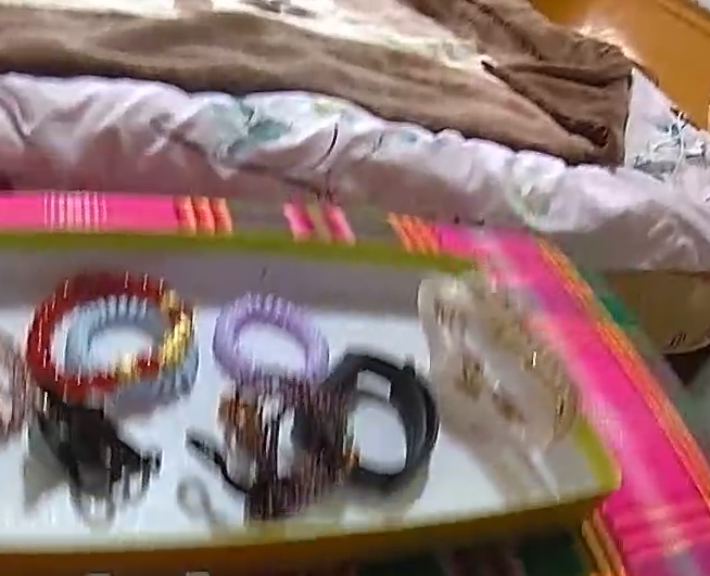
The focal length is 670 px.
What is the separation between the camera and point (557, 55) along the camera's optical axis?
141.9 centimetres

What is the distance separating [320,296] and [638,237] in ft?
2.456

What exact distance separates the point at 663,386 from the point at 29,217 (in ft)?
1.332

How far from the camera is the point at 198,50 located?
765mm

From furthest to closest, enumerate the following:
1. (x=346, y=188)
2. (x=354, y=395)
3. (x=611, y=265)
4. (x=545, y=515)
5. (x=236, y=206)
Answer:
(x=611, y=265) → (x=346, y=188) → (x=236, y=206) → (x=354, y=395) → (x=545, y=515)

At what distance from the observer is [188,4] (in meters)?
0.927

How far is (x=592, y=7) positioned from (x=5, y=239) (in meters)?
2.035

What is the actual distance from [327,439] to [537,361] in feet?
0.346

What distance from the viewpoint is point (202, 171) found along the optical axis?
2.000ft

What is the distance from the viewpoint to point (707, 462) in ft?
1.231

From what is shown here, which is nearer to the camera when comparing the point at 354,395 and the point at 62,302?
the point at 62,302

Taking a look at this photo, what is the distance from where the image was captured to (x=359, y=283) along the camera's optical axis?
1.123ft

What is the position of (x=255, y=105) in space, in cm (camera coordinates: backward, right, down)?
(-68.3, -9.5, -19.3)

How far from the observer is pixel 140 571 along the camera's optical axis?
0.571ft

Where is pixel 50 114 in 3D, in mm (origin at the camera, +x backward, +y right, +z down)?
(-547, -262, -167)

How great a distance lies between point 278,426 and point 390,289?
0.120 meters

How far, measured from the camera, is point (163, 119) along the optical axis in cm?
59.5

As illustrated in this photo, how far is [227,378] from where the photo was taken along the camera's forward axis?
26.9 centimetres

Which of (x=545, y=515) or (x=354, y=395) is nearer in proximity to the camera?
(x=545, y=515)

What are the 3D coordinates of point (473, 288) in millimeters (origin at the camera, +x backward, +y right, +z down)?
(-301, 54, -1)

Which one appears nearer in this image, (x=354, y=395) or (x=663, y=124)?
(x=354, y=395)

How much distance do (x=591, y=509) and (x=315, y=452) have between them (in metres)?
0.128

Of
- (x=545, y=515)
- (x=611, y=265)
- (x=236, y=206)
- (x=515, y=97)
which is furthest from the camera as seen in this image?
(x=515, y=97)
